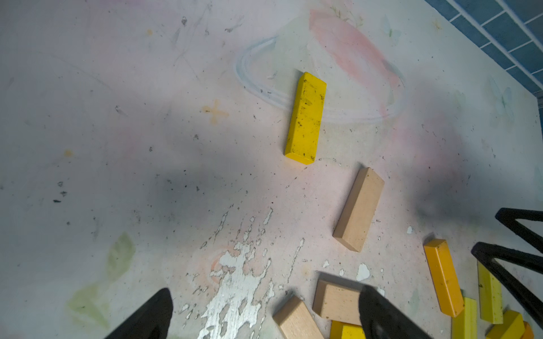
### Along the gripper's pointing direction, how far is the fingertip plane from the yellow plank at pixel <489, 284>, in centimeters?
Looks like 13.4 cm.

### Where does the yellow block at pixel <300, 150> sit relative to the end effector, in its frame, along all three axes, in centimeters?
I'd say 3.6 cm to the right, 2.7 cm up and 12.4 cm forward.

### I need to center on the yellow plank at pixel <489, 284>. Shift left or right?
For the yellow plank at pixel <489, 284>, it's right.

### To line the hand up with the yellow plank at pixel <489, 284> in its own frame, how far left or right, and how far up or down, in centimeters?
In the gripper frame, pointing the fingers straight at the yellow plank at pixel <489, 284> calls for a shift of 35.1 cm to the right and 17.9 cm down.

